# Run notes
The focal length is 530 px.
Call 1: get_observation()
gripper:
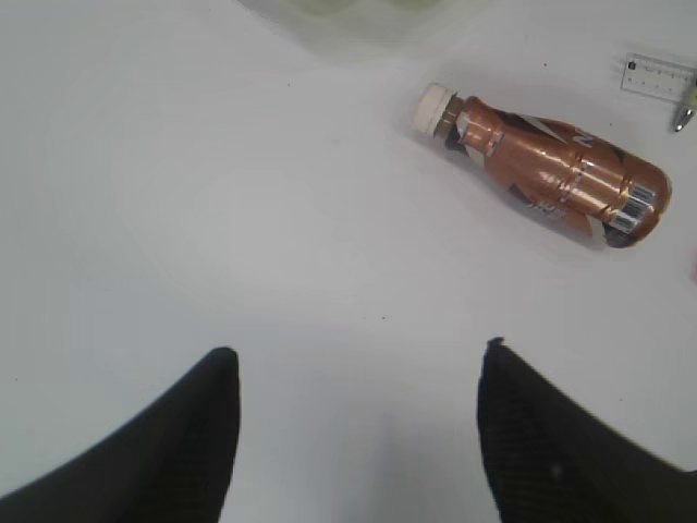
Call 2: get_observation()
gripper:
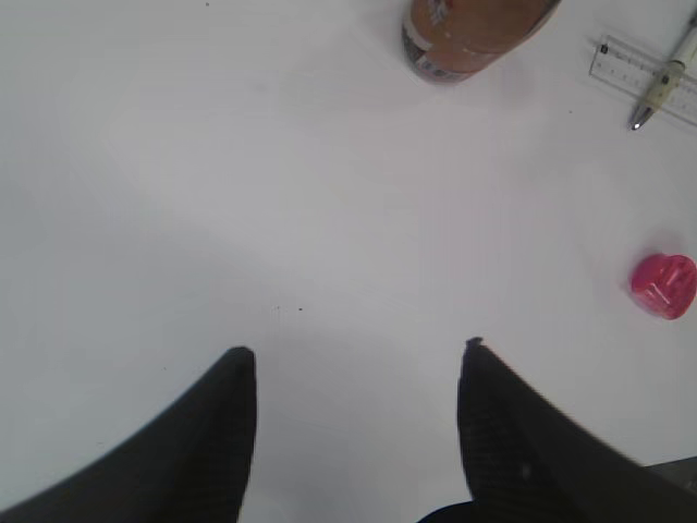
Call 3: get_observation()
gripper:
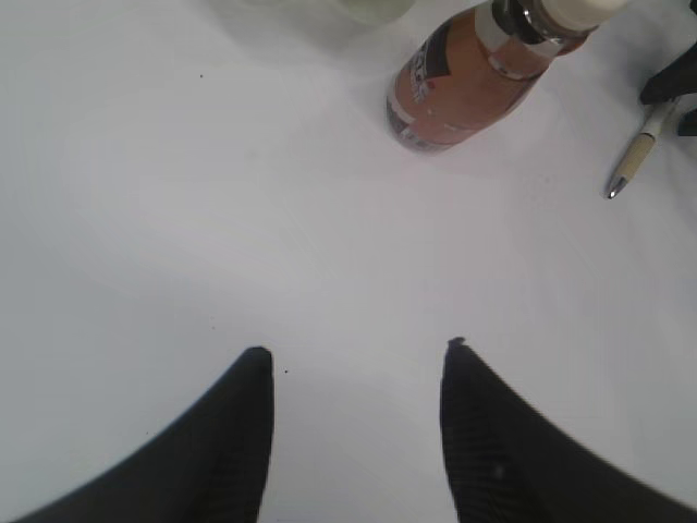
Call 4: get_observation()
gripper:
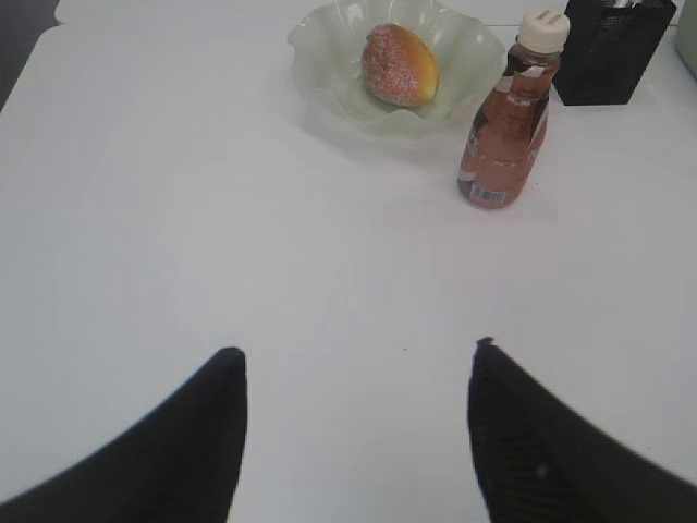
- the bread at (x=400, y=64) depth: 50.3 cm.
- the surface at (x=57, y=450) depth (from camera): 32.5 cm.
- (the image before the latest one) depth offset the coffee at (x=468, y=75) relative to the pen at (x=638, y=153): -12.7 cm.
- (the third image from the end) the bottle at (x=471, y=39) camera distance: 26.4 cm.
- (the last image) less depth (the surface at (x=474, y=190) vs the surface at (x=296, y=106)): The surface at (x=474, y=190).
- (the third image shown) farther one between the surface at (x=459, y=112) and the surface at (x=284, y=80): The surface at (x=284, y=80).
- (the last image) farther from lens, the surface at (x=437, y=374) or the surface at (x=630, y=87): The surface at (x=630, y=87).
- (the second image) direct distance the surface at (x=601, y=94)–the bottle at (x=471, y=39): 14.0 cm.
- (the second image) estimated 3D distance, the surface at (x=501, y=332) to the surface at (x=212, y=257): 18.6 cm.
